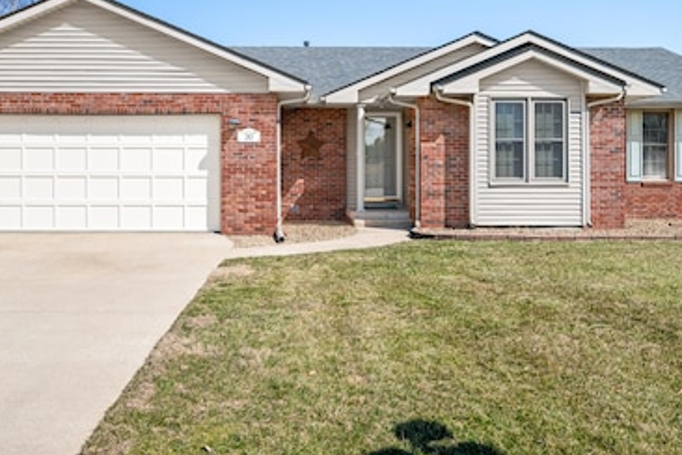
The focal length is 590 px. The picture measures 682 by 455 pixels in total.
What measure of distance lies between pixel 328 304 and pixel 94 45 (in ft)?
26.3

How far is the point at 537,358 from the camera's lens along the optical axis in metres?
4.92

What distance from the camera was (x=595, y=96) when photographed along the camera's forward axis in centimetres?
1187

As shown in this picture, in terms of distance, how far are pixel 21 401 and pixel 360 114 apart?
1094 cm

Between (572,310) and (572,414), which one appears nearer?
(572,414)

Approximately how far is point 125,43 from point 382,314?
27.1ft

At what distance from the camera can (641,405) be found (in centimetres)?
411

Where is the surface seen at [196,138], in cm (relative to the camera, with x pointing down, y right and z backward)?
(-181, -295, -1163)

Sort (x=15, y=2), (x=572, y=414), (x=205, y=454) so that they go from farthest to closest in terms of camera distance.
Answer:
1. (x=15, y=2)
2. (x=572, y=414)
3. (x=205, y=454)

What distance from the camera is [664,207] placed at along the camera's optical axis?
1499cm

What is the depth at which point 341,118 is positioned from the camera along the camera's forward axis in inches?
569

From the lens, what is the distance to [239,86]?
37.7 ft

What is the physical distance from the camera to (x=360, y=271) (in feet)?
27.3

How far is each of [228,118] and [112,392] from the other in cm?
814

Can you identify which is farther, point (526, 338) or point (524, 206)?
point (524, 206)

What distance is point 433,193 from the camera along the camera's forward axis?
12045 millimetres

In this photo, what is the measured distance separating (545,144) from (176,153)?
24.5 feet

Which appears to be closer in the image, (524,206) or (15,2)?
(524,206)

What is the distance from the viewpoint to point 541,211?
1210 cm

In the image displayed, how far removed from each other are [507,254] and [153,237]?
21.2 ft

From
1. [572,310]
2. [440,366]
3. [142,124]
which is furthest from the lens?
[142,124]

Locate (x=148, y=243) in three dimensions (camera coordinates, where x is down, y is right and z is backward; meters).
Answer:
(0.27, -3.52, -10.52)

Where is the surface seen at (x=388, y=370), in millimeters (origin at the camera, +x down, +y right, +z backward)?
(1061, 348, -4613)
